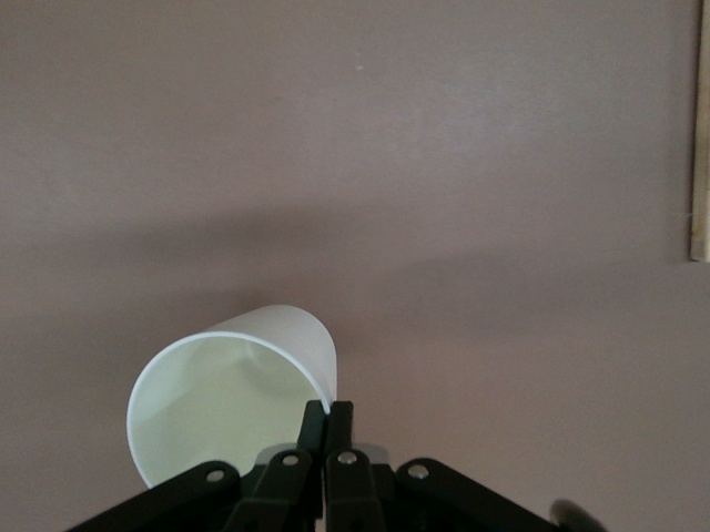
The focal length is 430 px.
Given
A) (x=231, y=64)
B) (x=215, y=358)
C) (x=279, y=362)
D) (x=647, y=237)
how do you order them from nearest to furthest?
(x=215, y=358)
(x=279, y=362)
(x=231, y=64)
(x=647, y=237)

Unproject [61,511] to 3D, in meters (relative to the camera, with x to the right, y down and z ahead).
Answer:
(-0.258, 0.212, 0.371)

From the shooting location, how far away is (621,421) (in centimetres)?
35.7

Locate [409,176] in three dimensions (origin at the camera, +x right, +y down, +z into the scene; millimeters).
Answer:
(38, -66, 312)

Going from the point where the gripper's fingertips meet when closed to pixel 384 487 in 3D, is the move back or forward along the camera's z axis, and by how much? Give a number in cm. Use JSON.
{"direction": "back", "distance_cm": 5.2}

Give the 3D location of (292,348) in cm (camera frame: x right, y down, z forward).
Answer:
(-2.5, 3.1, 16.4)

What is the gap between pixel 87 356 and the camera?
0.340m

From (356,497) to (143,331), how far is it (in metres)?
0.293

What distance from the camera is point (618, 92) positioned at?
300mm

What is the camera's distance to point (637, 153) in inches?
12.19

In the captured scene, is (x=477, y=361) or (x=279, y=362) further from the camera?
(x=477, y=361)

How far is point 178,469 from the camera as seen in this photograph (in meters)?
0.173

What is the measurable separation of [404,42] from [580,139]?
0.471 feet

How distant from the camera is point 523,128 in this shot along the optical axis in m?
0.305

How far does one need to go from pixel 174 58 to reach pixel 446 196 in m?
0.213

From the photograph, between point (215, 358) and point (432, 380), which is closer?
point (215, 358)

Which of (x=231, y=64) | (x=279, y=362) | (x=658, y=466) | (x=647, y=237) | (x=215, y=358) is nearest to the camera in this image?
(x=215, y=358)

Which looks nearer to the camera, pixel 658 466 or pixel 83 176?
pixel 83 176

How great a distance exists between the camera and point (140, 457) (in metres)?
0.161

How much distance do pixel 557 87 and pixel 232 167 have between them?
9.35 inches

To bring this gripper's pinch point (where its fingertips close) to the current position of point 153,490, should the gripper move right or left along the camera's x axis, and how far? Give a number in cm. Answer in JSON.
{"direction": "left", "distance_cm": 3.9}

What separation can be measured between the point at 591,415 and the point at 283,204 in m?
0.305

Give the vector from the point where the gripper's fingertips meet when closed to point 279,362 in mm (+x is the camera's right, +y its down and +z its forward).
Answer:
(-39, 1, 110)

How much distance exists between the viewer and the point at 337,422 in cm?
14.1

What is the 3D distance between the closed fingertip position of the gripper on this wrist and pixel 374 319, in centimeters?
17.4

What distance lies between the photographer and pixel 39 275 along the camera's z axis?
1.066ft

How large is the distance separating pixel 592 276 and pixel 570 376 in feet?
0.276
